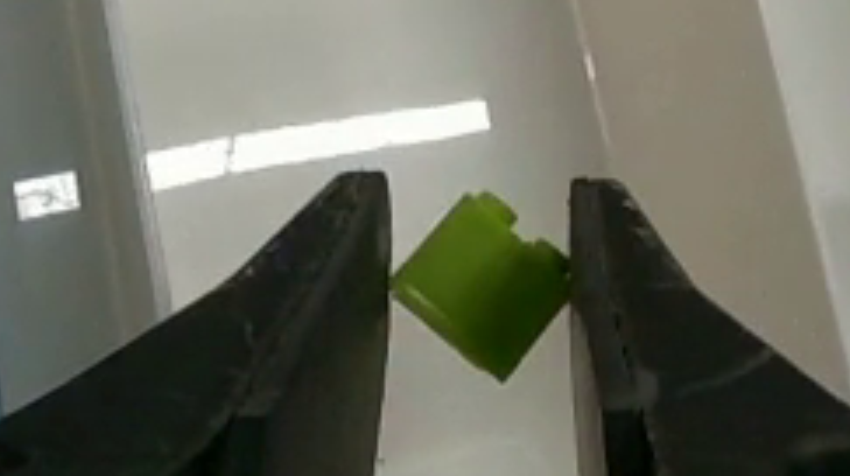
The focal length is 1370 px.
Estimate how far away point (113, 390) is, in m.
0.087
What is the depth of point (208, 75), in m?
0.227
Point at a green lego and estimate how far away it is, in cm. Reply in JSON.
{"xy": [487, 285], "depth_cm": 14.1}
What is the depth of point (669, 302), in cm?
10.5
